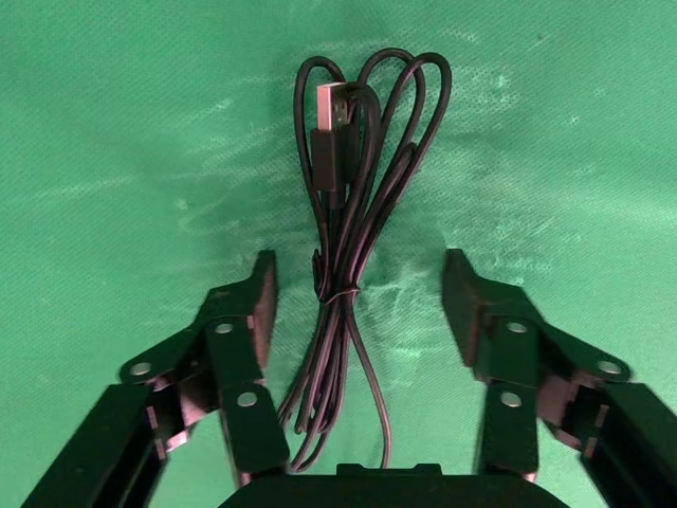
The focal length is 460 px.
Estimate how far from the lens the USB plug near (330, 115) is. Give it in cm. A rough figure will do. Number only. 14
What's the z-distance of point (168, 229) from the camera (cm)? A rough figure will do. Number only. 15
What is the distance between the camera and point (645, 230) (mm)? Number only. 169
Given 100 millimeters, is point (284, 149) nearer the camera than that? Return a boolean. false
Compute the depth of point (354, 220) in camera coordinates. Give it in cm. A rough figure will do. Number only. 15
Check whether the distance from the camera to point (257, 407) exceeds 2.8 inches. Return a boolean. true
